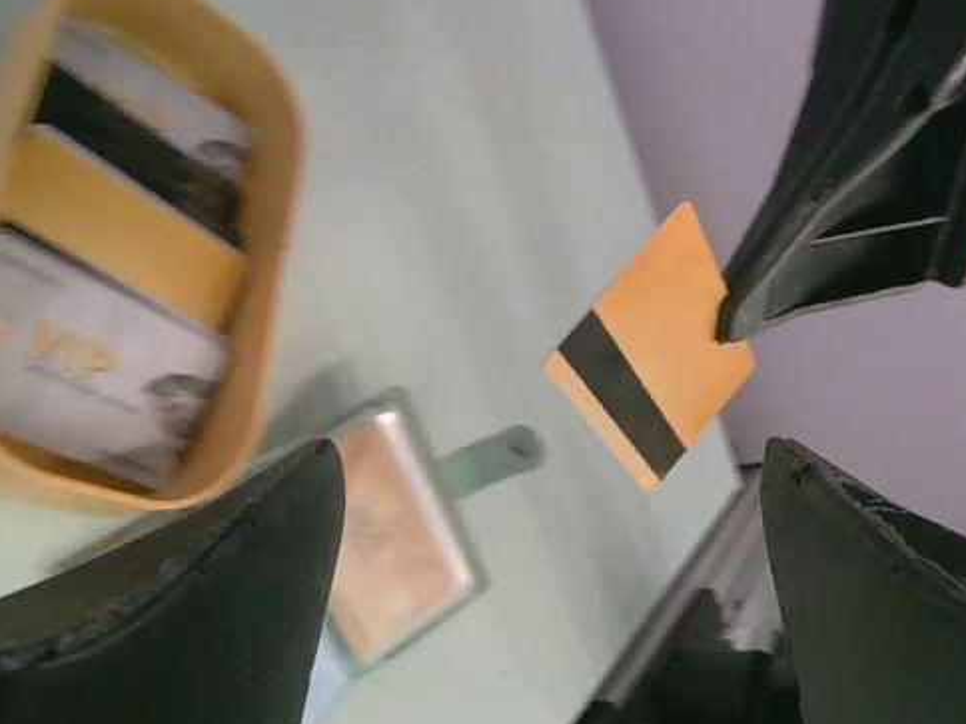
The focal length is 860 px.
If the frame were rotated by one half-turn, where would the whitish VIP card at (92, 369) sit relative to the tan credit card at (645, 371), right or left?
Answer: right
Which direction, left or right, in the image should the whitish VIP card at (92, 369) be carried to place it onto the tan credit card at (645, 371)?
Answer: right
